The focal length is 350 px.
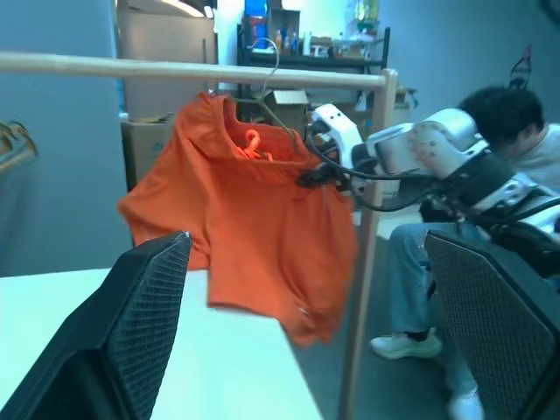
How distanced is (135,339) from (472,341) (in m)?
0.075

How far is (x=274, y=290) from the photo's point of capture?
19.79 inches

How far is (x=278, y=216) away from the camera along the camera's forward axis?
1.798ft

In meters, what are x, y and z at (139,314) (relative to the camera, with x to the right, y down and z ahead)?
(-0.028, 0.020, 0.068)

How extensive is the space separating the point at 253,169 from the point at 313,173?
0.095m

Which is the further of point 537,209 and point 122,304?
point 537,209

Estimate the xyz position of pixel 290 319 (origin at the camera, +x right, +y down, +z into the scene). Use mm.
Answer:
(14, 147, 476)

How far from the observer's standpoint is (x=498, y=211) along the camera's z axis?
350 millimetres

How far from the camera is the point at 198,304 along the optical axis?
47.7 centimetres

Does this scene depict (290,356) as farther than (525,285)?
Yes

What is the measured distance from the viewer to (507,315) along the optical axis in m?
0.069

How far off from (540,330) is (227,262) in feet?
1.609

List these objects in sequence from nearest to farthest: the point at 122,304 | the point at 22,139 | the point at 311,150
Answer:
the point at 122,304, the point at 311,150, the point at 22,139

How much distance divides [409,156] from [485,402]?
13.72 inches

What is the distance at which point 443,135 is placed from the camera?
35.7cm

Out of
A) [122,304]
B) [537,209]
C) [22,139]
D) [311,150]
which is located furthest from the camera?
[22,139]

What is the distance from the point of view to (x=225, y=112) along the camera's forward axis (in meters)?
0.537

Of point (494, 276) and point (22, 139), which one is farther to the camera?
point (22, 139)

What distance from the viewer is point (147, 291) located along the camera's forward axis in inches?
2.84

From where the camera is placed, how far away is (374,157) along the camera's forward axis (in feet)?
1.417

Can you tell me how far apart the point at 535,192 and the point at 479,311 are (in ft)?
1.109

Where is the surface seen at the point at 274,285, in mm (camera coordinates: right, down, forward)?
(-10, 108, 512)
